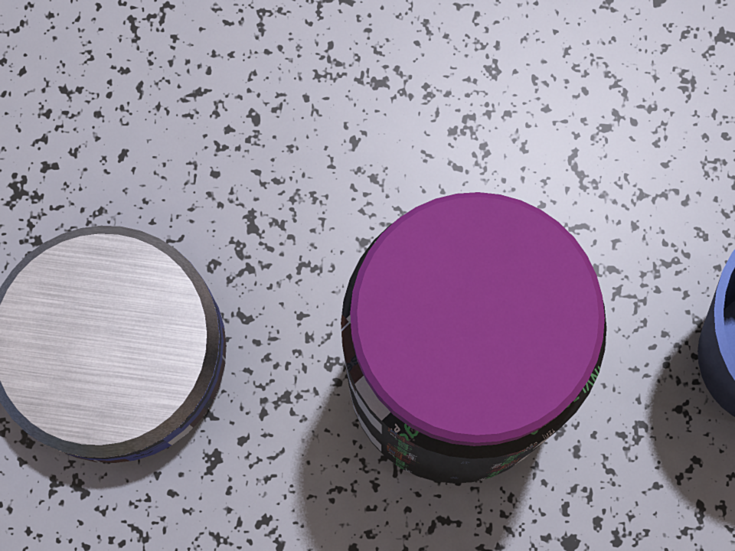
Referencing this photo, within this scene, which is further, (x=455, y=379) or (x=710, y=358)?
(x=710, y=358)

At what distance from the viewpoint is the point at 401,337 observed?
1.443 ft

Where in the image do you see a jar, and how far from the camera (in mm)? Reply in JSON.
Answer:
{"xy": [470, 335], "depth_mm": 440}

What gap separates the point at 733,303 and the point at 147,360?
222 millimetres

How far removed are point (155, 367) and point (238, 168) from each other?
94mm

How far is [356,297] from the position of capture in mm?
443

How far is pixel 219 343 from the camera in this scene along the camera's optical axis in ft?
1.827

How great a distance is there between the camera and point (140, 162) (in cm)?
60.1

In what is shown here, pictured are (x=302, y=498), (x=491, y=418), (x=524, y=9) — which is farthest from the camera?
(x=524, y=9)

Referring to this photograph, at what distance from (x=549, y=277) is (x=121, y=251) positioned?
0.183 metres

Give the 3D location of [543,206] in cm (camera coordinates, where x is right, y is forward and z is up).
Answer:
(6.8, 59.6, 2.7)

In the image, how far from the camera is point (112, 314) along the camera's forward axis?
55.3cm

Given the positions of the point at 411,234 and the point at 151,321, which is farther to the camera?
the point at 151,321

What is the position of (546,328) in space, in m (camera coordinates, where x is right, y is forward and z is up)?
(0.051, 0.440, -0.015)

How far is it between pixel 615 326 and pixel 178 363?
167 mm

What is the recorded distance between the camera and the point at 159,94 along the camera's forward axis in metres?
0.606

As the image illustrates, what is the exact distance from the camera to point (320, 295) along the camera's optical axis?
59.0cm

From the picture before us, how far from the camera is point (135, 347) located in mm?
551
